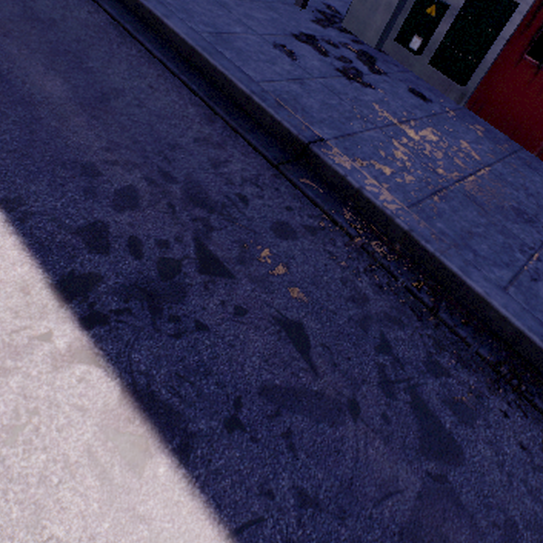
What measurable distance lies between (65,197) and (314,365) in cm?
230

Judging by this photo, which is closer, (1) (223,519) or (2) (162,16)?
(1) (223,519)

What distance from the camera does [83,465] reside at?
2729 mm

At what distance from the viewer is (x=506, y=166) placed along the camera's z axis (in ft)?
23.6

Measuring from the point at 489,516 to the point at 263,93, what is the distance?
470 centimetres

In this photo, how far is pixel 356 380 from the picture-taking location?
12.3ft

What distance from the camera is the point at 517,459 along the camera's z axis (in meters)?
3.80

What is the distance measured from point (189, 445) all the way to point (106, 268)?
1.36 metres

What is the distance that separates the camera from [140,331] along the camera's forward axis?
3.35 m

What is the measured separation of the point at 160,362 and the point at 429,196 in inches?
147

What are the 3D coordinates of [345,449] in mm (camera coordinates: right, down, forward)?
(483, 1111, 3329)

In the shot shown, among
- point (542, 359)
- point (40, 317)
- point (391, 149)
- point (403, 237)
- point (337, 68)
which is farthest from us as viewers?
point (337, 68)

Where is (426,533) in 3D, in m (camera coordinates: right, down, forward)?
(0.94, 1.53, 3.16)

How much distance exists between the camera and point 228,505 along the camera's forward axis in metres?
2.86

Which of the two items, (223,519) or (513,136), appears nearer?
(223,519)

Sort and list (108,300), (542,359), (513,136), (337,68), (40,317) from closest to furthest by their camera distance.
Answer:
(40,317) → (108,300) → (542,359) → (337,68) → (513,136)

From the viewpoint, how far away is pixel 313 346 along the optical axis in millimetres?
3797

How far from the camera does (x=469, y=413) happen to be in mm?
3934

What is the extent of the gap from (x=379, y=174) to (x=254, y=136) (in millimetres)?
1492

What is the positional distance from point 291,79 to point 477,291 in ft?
12.3

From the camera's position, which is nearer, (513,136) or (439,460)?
(439,460)

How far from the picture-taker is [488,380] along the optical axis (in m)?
4.25

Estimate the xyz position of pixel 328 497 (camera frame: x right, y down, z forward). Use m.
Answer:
(0.34, 1.29, 3.09)
